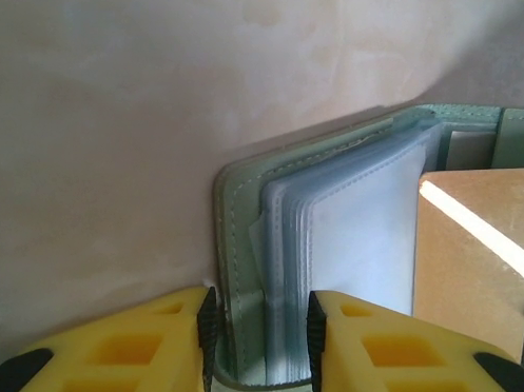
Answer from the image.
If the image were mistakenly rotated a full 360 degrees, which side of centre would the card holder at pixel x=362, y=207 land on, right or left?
right
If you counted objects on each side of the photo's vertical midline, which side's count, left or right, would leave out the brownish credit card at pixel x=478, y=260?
left
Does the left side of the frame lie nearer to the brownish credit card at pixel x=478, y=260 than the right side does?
no
